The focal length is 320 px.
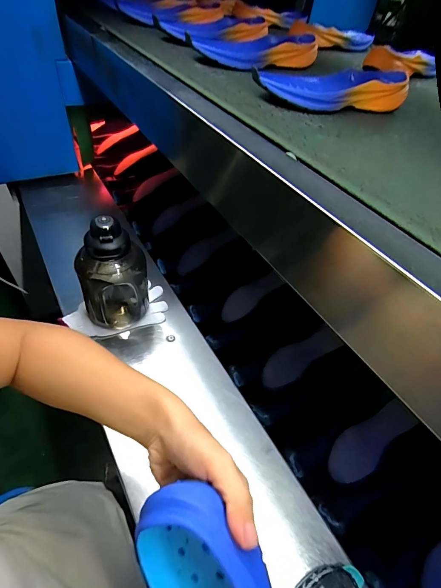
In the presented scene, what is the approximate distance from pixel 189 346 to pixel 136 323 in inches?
4.61

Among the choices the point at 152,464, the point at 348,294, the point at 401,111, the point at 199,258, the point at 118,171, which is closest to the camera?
the point at 152,464

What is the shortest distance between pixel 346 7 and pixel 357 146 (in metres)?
1.054

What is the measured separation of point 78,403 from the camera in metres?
0.295

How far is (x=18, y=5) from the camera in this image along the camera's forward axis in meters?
0.437

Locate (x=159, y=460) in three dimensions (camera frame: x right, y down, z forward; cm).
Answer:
(-5.0, 13.5, 25.8)

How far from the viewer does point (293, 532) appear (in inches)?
17.79

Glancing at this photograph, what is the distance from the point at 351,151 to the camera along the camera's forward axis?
0.380 m

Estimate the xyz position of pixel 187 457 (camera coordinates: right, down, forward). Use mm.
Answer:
(-24, 118, 228)

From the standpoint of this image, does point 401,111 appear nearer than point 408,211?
No

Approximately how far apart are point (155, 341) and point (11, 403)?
0.816 metres

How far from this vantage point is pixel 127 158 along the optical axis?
3.396ft

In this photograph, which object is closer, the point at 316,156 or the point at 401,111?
the point at 316,156

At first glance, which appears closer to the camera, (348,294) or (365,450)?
(365,450)

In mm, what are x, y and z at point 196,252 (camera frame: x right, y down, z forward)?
(-65, -110, 841)

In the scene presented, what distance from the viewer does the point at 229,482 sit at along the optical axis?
210 mm

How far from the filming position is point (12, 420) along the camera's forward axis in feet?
3.639

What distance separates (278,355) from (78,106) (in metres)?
0.763

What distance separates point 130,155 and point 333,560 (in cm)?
111.0

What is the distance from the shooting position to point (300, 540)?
17.63 inches

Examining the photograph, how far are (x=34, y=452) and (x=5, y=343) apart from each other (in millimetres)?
1057

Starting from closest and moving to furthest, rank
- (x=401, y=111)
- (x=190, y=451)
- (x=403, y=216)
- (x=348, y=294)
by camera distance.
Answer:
(x=190, y=451), (x=403, y=216), (x=401, y=111), (x=348, y=294)

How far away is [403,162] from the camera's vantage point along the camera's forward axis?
1.234 feet
